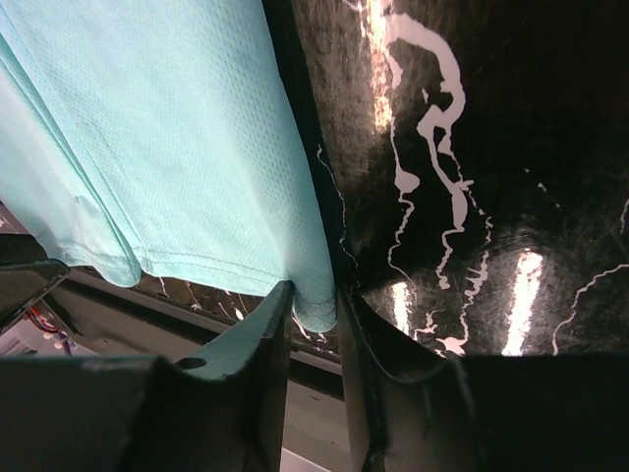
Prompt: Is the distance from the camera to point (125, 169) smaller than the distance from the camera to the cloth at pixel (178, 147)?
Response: no

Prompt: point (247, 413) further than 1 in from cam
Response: yes

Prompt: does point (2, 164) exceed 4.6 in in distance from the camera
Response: yes

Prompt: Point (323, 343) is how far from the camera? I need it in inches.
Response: 7.2 in

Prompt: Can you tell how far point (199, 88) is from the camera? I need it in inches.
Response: 4.4 in

